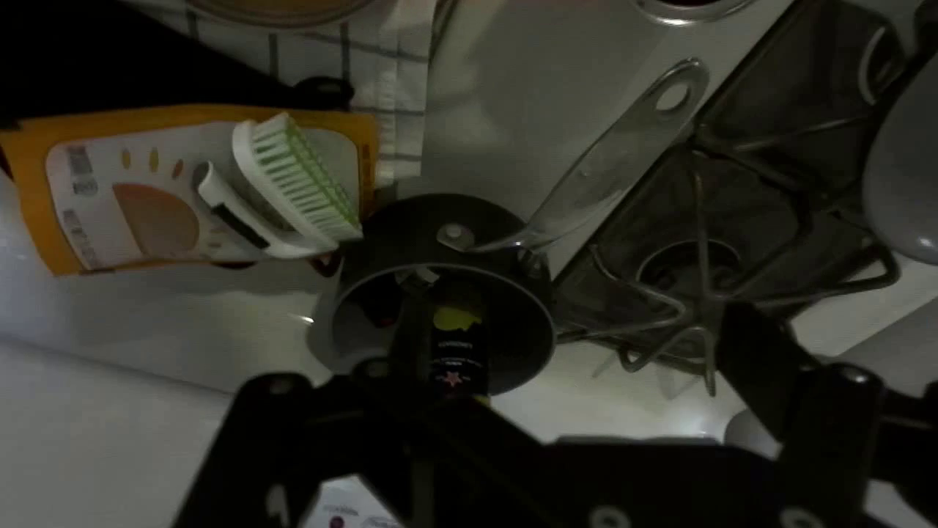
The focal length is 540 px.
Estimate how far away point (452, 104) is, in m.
0.349
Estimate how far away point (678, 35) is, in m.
0.313
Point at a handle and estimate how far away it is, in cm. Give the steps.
Position in the image: (284, 246)
Edges: (194, 175), (303, 257)
Size in the image = sqrt((303 - 194)^2 + (257 - 175)^2) = 136 px
True size: about 8.6 cm
Depth = focal length * true size / size in the image = 540 * 8.6 / 136 = 34.1 cm
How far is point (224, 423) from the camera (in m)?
0.097
